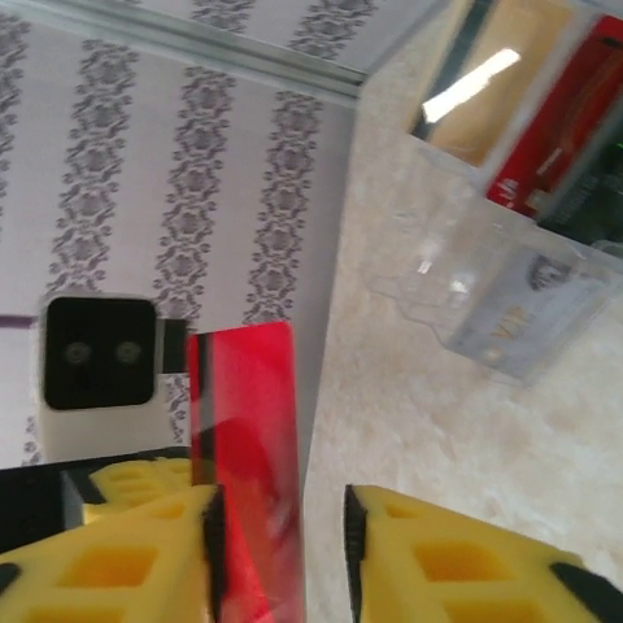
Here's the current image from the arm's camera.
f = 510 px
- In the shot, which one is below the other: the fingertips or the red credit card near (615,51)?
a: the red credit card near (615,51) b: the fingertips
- b: the fingertips
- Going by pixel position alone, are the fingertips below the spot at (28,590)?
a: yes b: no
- b: no
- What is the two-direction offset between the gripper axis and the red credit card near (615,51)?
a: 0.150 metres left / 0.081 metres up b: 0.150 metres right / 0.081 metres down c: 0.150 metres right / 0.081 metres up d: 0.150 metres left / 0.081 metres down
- c: 0.150 metres right / 0.081 metres up
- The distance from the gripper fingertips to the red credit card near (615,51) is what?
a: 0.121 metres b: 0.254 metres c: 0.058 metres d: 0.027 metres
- b: 0.254 metres
